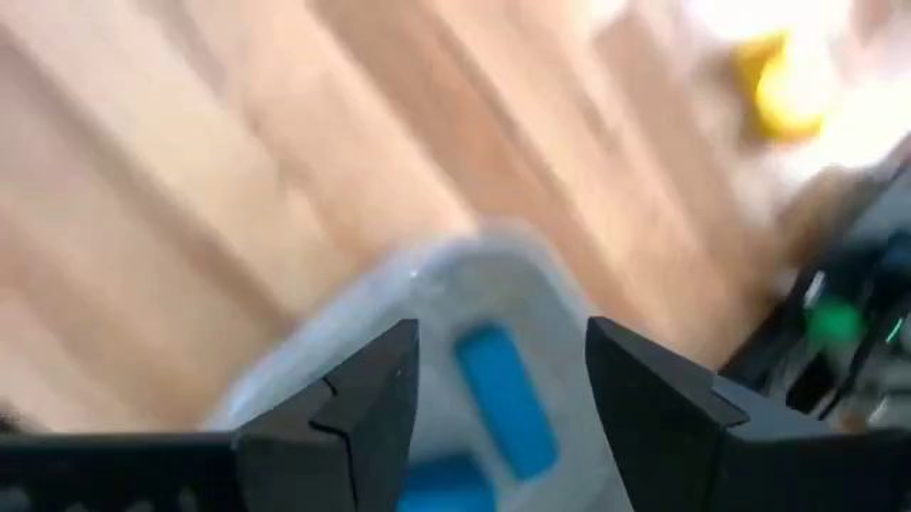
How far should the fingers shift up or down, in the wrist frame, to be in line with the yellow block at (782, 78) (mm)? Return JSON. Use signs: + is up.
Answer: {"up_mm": 59}
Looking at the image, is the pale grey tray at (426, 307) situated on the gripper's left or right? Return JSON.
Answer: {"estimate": "left"}
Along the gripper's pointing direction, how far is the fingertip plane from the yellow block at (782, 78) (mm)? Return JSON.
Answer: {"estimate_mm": 174}
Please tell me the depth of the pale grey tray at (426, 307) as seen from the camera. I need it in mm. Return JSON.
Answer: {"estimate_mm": 212}
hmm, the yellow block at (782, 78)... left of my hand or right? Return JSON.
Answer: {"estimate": "right"}
